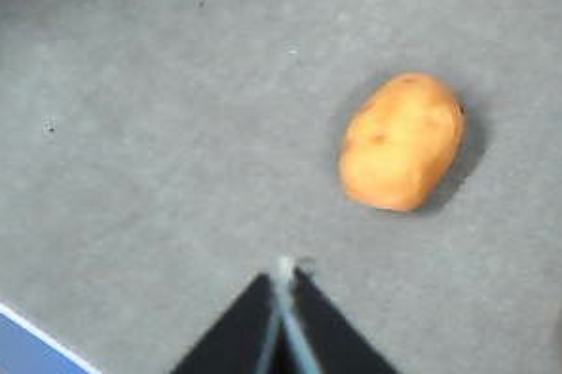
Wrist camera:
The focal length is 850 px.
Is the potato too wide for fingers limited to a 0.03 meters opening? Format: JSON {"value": true}
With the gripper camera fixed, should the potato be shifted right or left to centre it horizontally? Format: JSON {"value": "left"}
